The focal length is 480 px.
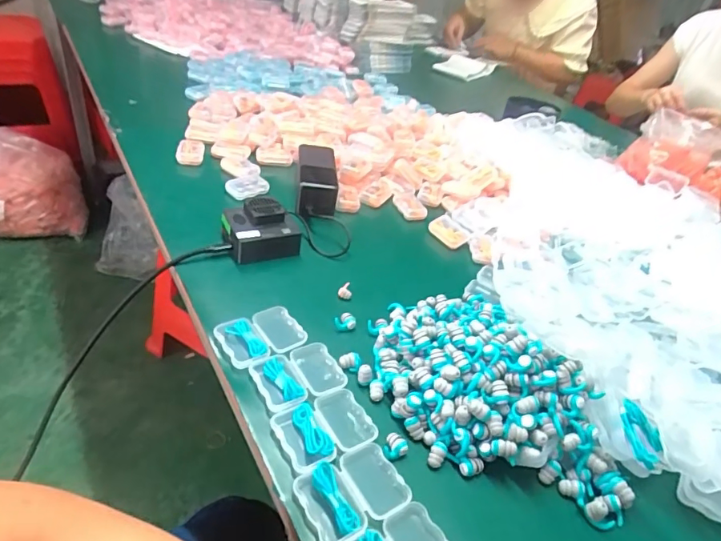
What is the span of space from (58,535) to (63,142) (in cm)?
203.2

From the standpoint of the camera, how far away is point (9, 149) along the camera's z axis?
160.1 cm

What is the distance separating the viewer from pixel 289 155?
75.9 cm

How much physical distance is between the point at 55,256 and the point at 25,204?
196mm

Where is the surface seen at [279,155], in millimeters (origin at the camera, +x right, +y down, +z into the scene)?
(-127, -179, 749)

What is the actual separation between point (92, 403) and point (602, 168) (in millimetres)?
1236

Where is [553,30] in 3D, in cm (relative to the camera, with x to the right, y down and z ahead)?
(56.8, -70.7, 141.6)

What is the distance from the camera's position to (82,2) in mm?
1339

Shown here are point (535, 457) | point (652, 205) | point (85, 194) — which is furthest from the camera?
point (85, 194)

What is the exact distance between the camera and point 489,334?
1.438 ft

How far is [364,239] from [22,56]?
1.741m

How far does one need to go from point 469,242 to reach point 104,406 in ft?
3.317

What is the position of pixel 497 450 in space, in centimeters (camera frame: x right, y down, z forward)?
(10.9, 14.4, 38.2)

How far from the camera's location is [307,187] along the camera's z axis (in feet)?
2.039

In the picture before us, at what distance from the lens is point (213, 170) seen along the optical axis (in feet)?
2.343

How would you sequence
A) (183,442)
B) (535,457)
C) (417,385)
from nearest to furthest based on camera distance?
(535,457) → (417,385) → (183,442)

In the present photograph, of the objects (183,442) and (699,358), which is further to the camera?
(183,442)

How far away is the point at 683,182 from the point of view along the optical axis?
75.0 centimetres

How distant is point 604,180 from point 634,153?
19.8 centimetres

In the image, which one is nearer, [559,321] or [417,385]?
[417,385]

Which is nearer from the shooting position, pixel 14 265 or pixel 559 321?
pixel 559 321

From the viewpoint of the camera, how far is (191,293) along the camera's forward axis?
502 millimetres

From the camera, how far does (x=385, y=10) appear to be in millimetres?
1150
